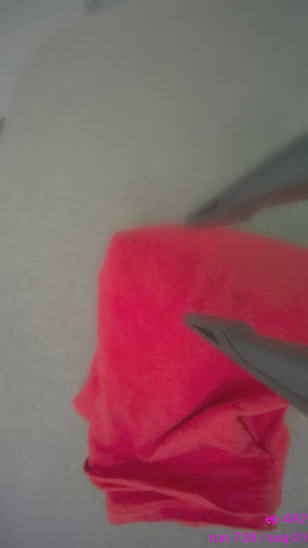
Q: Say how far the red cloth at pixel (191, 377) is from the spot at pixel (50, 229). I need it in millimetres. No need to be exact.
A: 195 millimetres
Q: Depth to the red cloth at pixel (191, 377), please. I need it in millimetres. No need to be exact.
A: 147 millimetres
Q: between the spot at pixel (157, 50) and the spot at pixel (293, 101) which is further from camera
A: the spot at pixel (157, 50)
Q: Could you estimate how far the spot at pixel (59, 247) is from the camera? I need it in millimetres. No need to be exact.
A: 216 millimetres
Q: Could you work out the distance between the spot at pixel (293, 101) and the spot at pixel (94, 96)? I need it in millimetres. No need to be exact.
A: 181 millimetres
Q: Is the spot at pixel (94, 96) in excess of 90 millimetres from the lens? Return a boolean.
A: true
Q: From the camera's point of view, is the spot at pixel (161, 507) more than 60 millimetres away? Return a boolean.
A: true
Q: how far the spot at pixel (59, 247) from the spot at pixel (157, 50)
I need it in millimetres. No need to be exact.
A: 204 millimetres
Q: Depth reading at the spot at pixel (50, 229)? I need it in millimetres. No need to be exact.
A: 222 millimetres
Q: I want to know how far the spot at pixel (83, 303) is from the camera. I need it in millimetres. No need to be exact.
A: 204 millimetres
